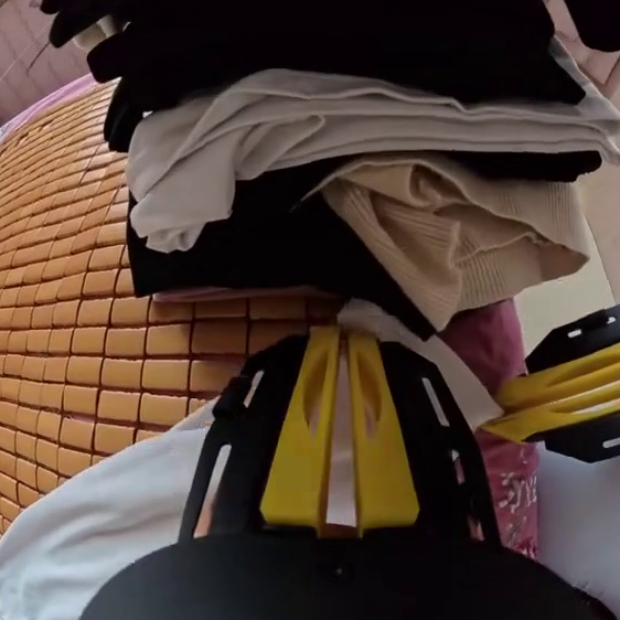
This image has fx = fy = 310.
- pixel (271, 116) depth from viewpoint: 4.2 in.
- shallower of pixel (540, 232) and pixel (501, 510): Pixel (540, 232).
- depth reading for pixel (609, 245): 29.4 in.
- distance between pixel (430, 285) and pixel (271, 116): 4.2 in.
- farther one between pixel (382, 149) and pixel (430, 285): Pixel (430, 285).
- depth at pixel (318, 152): 4.8 in.
